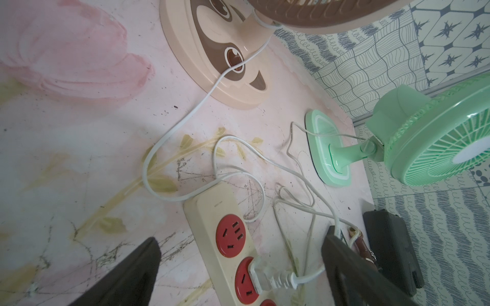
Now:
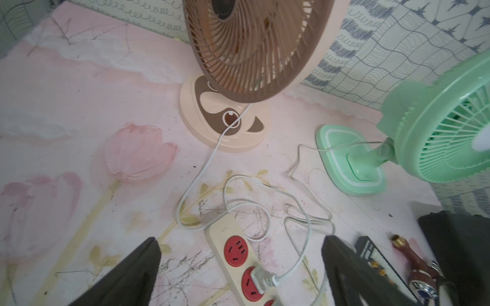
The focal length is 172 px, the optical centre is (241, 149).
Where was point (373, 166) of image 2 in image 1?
[351, 160]
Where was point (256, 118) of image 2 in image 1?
[259, 73]
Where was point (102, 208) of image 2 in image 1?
out of view
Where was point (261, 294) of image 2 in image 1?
[258, 295]
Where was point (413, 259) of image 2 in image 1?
[362, 248]
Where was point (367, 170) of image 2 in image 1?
[344, 163]
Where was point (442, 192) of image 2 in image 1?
[373, 193]
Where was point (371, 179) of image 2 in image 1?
[343, 172]
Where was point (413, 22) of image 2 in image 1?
[409, 35]
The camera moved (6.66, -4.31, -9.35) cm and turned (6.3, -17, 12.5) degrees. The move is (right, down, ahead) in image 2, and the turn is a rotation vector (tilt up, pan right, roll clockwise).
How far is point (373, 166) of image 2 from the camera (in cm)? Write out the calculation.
Match in image 1: (351, 160)
Lens distortion: small
Corrected for the turn = (351, 160) rotated by (-6.3, 17, -12.5) degrees = (446, 147)
Parallax in x = 446 − 373 = 73 px
Pixels from centre = 446 − 241 = 205 px
Depth = (focal length × move right − pixels from centre × move ahead) / parallax = (172 × 6.66 − 205 × (-9.35)) / 73 = (1145.52 − (-1916.75)) / 73 = 3062.27 / 73 = 41.9 cm
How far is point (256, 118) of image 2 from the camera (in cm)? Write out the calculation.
Match in image 1: (259, 73)
Lens distortion: small, but non-square pixels can throw off triangulation
Estimated depth ≈ 40.4 cm
